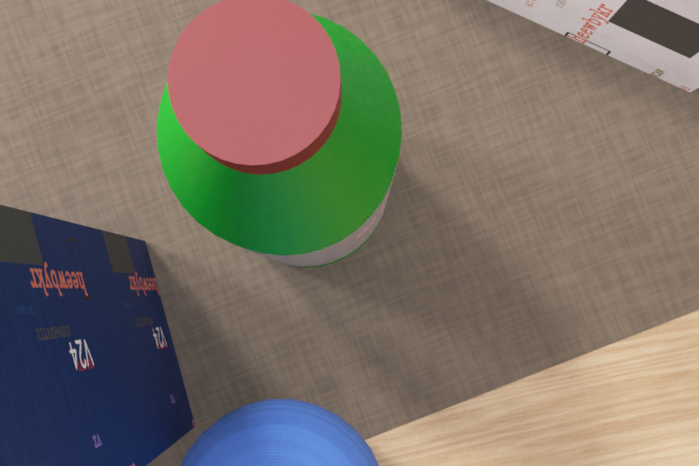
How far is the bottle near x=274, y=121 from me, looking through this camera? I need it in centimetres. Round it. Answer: The camera sees the bottle near x=274, y=121 at a depth of 17 cm.
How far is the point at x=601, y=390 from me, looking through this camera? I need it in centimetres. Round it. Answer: The camera sees the point at x=601, y=390 at a depth of 33 cm.
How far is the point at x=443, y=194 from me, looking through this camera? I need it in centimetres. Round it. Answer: The camera sees the point at x=443, y=194 at a depth of 34 cm.
